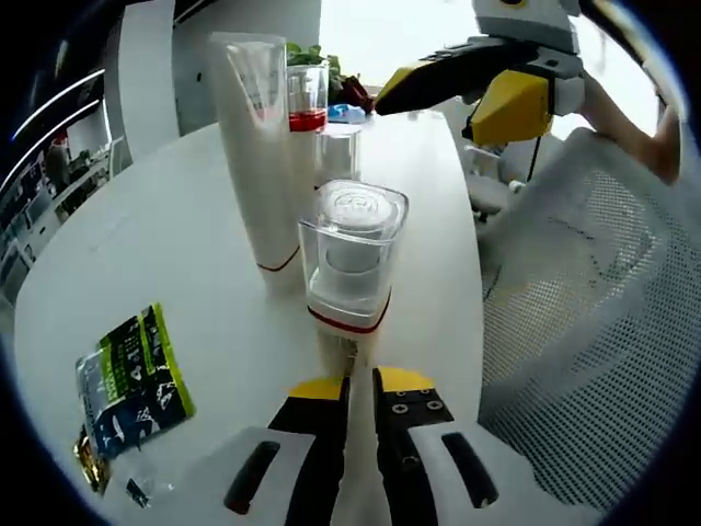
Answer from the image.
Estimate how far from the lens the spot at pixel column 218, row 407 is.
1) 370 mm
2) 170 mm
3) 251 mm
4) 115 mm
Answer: 4) 115 mm
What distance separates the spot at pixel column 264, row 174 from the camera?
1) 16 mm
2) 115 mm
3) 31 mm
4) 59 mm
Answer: 2) 115 mm
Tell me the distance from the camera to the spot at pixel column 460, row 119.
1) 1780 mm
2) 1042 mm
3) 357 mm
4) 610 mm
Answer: 1) 1780 mm
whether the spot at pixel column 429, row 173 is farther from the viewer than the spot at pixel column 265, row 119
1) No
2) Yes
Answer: 2) Yes
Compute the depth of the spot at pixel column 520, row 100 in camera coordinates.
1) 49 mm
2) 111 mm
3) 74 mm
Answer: 1) 49 mm
